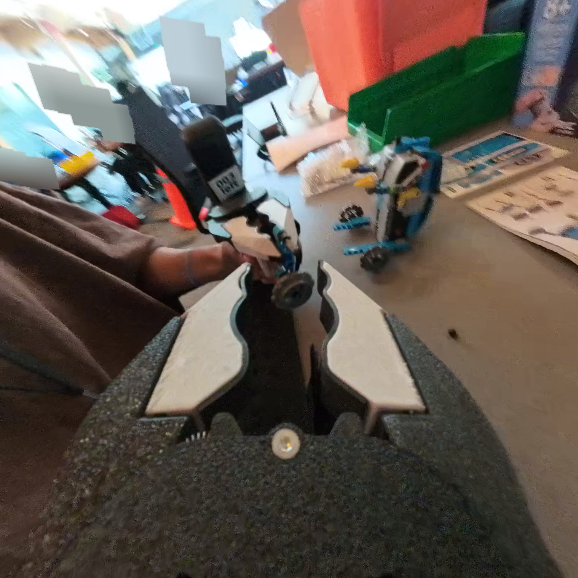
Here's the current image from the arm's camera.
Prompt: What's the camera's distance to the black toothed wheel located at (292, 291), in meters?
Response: 0.200 m

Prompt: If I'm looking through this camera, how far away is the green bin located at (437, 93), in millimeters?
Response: 411 mm

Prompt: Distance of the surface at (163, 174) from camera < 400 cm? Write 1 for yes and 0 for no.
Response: 1

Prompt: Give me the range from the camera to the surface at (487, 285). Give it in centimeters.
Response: 26.7 cm

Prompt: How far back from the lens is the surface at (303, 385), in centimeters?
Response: 26.3 cm

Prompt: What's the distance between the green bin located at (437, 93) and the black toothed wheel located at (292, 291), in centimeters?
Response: 46.7 cm

